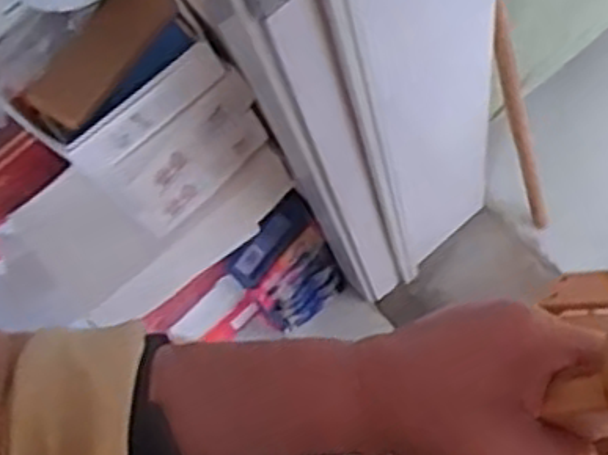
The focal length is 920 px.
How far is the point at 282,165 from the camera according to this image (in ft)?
3.451

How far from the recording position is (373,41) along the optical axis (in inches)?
33.43

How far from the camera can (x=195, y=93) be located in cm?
88.9

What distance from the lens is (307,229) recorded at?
1218 millimetres

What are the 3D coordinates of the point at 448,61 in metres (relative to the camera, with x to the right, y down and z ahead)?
(0.146, -0.167, 0.906)

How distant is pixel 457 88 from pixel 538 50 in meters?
0.319

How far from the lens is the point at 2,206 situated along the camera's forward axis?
112.1cm

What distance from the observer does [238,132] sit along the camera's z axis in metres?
0.956

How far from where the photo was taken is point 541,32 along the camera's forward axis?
3.822ft

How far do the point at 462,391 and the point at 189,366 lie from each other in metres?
0.120

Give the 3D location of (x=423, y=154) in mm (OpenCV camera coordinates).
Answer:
(136, -83, 1028)

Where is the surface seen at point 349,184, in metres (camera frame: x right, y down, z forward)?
(0.052, -0.049, 1.025)

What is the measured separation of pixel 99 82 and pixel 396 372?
0.565 metres

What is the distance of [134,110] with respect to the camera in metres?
0.855

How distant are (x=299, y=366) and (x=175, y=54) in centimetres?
51.2

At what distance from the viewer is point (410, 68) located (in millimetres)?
897
